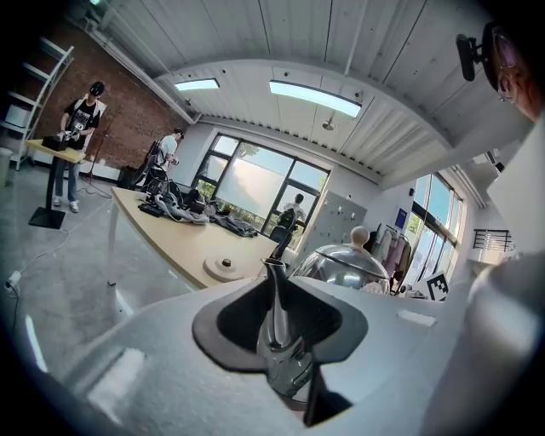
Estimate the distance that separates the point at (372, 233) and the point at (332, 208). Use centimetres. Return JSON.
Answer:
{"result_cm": 120.3}
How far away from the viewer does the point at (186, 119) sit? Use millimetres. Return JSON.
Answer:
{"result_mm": 2896}
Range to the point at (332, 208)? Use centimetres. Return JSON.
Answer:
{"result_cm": 231.0}
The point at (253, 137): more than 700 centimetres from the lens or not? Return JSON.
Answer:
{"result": false}
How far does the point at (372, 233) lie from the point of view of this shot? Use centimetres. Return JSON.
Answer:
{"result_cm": 241.5}
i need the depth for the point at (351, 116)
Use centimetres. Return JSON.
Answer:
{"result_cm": 122.5}
